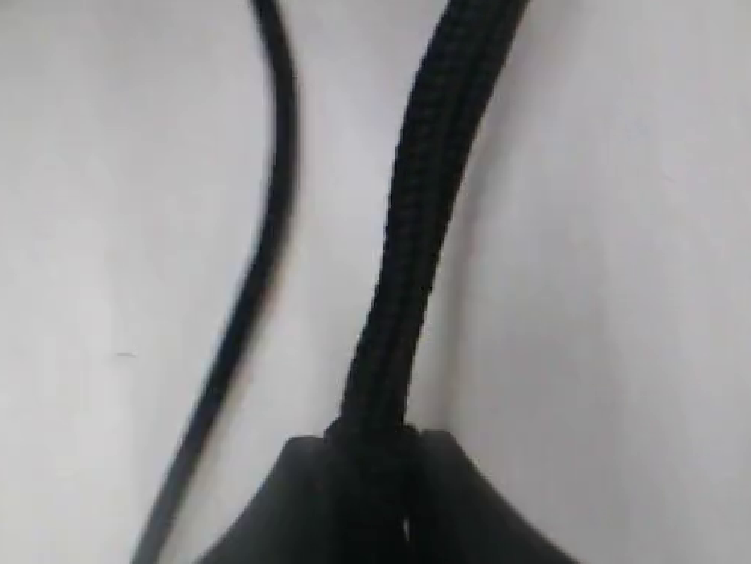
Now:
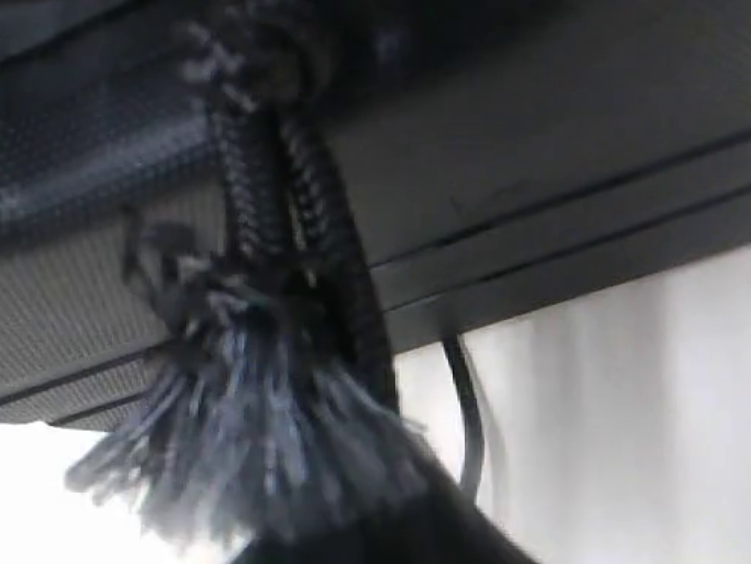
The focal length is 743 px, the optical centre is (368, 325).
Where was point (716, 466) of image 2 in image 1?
[654, 53]
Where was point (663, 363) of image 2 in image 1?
out of view
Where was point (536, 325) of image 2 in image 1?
out of view
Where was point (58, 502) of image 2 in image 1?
out of view
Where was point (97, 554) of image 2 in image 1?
out of view
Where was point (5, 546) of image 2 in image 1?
out of view
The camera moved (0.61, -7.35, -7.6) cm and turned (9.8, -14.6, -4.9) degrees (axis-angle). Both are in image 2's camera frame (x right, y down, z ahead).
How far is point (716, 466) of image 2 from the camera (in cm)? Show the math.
Match in image 1: (654, 53)
Lens distortion: small
Without the rotation = (654, 53) rotated by (-9.8, 14.6, 4.9) degrees = (900, 198)
Parallax in y = 198 - 466 = -268 px
Pixels from centre = 198 - 325 = -127 px
Depth = (focal length * move down - pixels from centre * move ahead) / parallax = (743 * (-7.35) - (-127) * (-7.6)) / (-268) = (-5461.05 - 965.2) / (-268) = -6426.25 / (-268) = 24.0 cm
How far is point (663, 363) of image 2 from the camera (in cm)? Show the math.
Match in image 1: out of view, so can't triangulate
Depth by eye ≈ 25.5 cm
